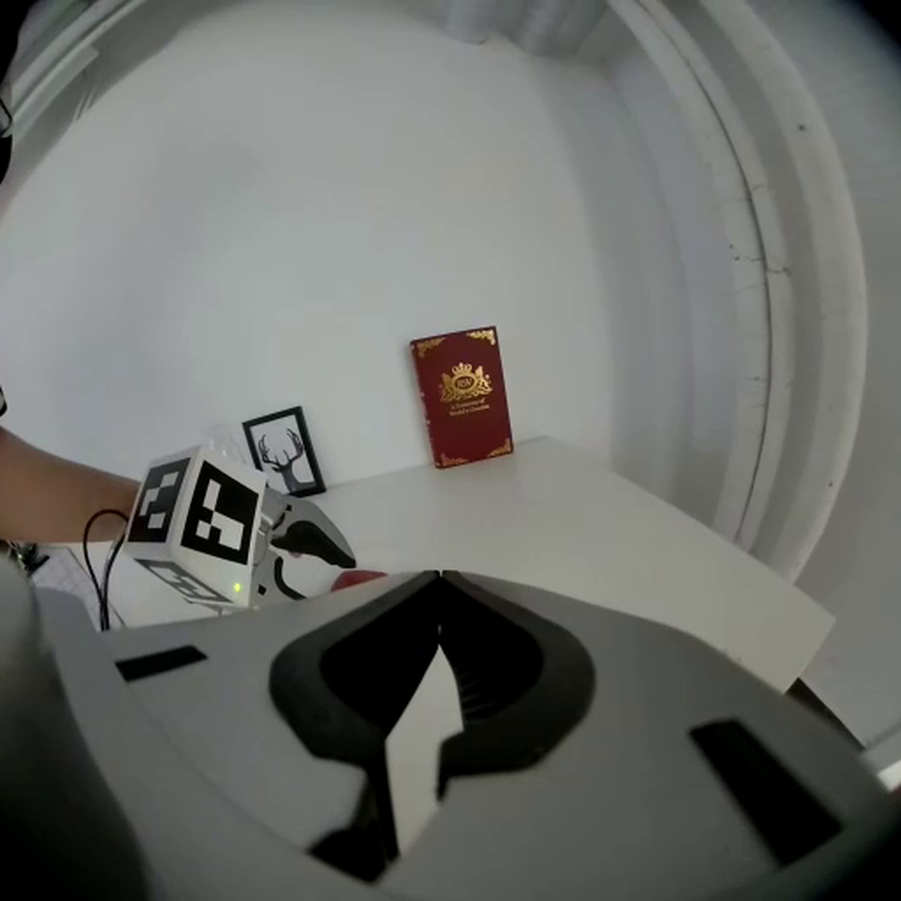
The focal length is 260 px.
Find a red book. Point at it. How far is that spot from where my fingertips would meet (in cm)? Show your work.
Where the fingertips would meet: pixel (432, 569), depth: about 10.7 cm
Red book: pixel (461, 380), depth: about 53.2 cm
Forward = object depth - fingertip depth = 53.2 - 10.7 = 42.5 cm
Right of the fingertips: about 3.3 cm
Down from the fingertips: about -18.3 cm
Total distance = sqrt(forward^2 + right^2 + down^2) = sqrt(42.5^2 + 3.3^2 + (-18.3)^2) = 46.4 cm
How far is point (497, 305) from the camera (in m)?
0.542
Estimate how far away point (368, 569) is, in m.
0.311
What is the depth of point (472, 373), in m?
0.531
